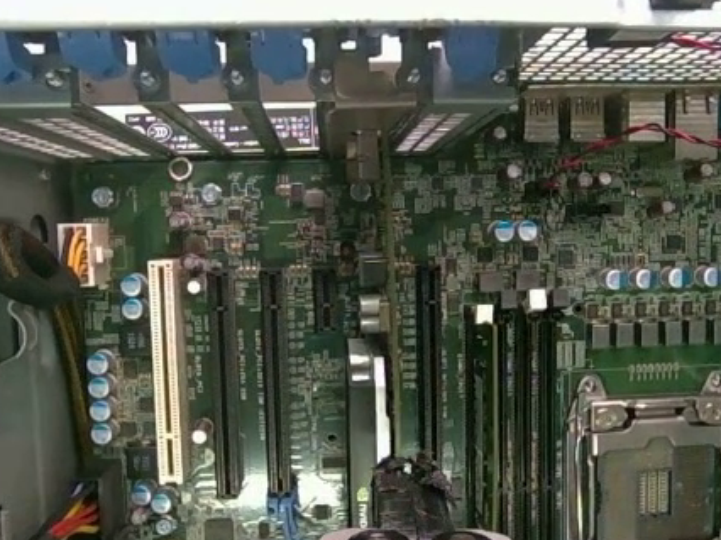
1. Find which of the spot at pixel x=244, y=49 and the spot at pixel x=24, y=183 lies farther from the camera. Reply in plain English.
The spot at pixel x=24, y=183 is further away.
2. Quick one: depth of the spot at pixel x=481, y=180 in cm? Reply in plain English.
Somewhere near 26.6 cm.
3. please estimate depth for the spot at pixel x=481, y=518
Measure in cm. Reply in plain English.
Its depth is about 27.1 cm.
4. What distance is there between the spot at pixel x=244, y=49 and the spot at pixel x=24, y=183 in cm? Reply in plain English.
My estimate is 12.4 cm.
